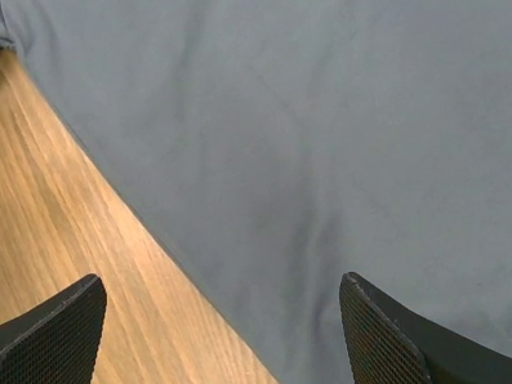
Question: Must the jaws be moved left so they line up with the grey cloth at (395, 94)?
Answer: No.

Question: How far in front of the tool tip does the grey cloth sit along the gripper's pointing direction, ignoring sideways offset?
Answer: 5.5 inches more.

